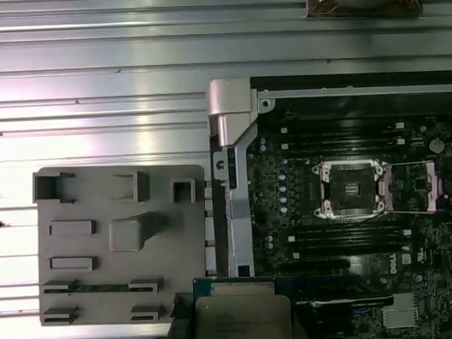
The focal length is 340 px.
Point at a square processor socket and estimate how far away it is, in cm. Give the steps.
Location: (352, 190)
Opposite edges: (322, 190), (384, 188)
Span in the image = √((384 - 322)² + (190 - 188)²) = 62 px
Physical span ≈ 8.1 cm
Depth = focal length × physical span / span in the image = 340 × 8.1 / 62 = 44.4 cm
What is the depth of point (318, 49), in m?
0.46
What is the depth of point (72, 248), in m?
0.44
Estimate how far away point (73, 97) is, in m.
0.45
